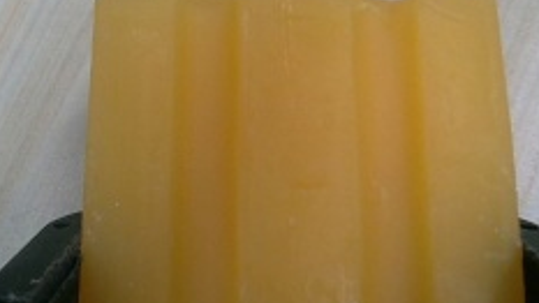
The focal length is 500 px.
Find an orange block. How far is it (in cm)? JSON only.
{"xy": [297, 244], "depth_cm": 7.1}
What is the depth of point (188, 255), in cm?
7.2
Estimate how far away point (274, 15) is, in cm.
7.5
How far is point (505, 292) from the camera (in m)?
0.072
